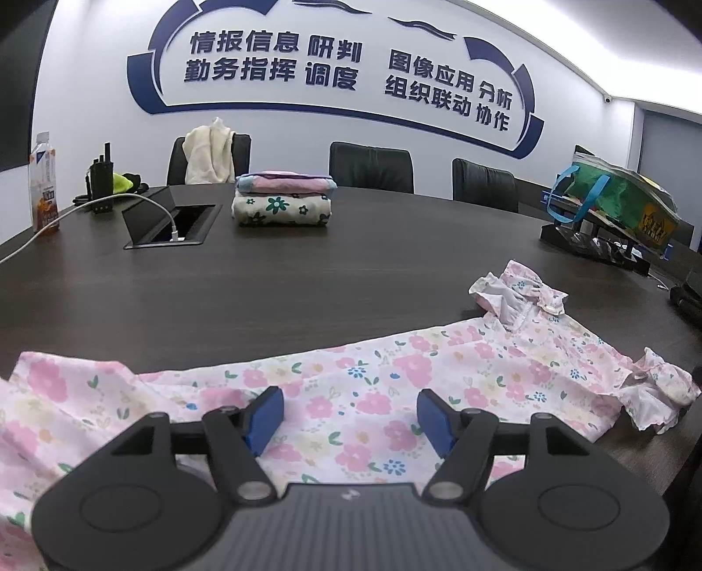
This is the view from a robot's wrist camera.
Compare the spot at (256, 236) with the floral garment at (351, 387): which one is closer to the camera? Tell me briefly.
The floral garment at (351, 387) sits closer.
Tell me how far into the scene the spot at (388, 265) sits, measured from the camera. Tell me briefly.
That's 1.3 ft.
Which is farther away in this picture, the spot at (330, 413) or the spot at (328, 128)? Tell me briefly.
The spot at (328, 128) is more distant.
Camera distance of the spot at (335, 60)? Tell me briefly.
It's roughly 6.6 ft from the lens.
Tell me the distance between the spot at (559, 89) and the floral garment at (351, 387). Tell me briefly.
13.9 ft
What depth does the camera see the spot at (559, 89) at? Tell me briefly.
8.1 ft from the camera.
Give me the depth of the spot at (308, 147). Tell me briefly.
7.7 ft, roughly.
